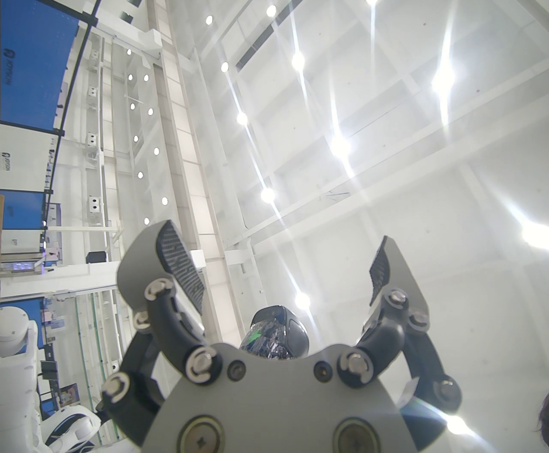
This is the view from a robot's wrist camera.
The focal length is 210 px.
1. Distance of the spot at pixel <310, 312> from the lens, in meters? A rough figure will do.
4.7 m
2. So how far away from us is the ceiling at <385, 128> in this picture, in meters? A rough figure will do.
4.3 m
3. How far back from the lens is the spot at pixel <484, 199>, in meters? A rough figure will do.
3.2 m
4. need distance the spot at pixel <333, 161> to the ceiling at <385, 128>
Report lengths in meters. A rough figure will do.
1.3 m
